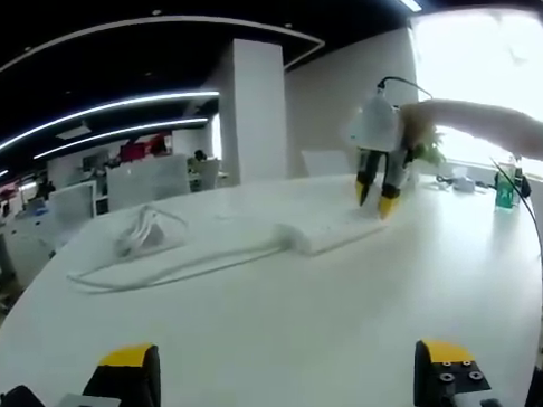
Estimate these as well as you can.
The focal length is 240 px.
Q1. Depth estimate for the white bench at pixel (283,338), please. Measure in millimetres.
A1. 157 mm.

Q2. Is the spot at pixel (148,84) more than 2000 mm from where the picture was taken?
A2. Yes.

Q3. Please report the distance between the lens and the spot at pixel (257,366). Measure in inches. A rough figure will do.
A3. 5 in.

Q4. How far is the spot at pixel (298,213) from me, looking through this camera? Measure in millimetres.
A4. 511 mm.

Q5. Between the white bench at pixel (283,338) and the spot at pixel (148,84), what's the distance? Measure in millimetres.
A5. 4657 mm.

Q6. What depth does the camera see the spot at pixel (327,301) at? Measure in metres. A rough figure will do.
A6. 0.20 m.

